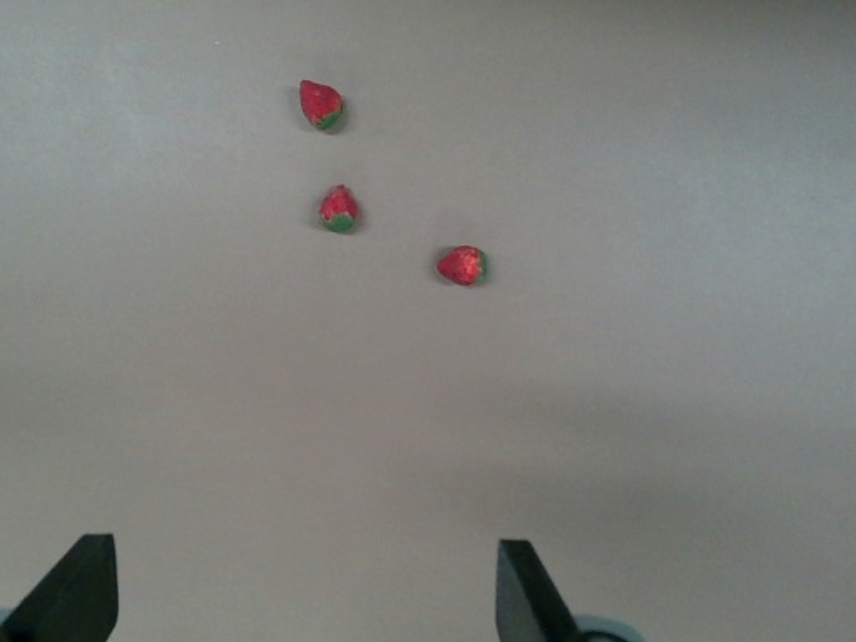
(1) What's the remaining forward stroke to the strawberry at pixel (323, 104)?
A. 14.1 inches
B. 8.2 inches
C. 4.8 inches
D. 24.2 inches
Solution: A. 14.1 inches
